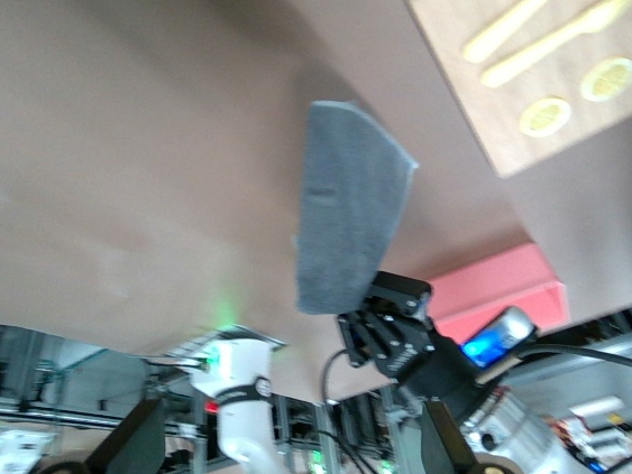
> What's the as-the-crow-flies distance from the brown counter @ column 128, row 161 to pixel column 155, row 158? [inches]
1.3
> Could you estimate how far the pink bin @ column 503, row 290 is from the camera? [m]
0.841
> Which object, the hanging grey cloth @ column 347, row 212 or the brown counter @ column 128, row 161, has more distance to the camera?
brown counter
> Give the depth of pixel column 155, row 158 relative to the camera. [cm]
54.7
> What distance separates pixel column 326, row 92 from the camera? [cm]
50.2
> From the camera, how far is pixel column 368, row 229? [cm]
43.7
